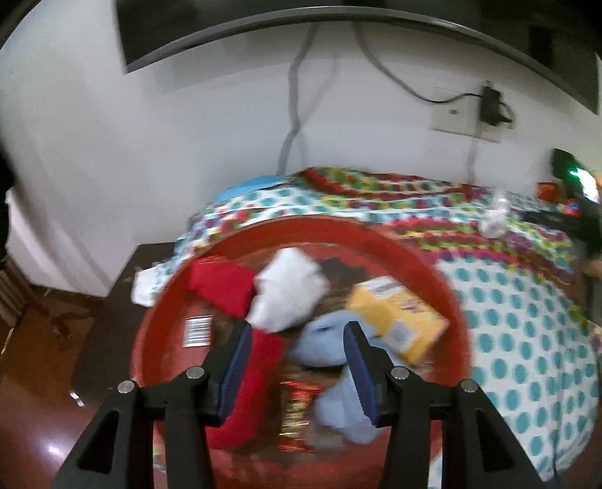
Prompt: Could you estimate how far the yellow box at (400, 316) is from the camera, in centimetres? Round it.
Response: approximately 18 cm

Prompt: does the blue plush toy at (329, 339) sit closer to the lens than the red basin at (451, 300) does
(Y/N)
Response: Y

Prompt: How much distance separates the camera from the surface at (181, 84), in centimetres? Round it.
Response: approximately 35 cm

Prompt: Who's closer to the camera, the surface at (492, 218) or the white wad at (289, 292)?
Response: the white wad at (289, 292)

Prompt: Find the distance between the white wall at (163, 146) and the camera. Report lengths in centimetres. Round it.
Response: approximately 44 cm

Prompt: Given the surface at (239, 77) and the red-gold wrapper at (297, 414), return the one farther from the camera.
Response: the surface at (239, 77)

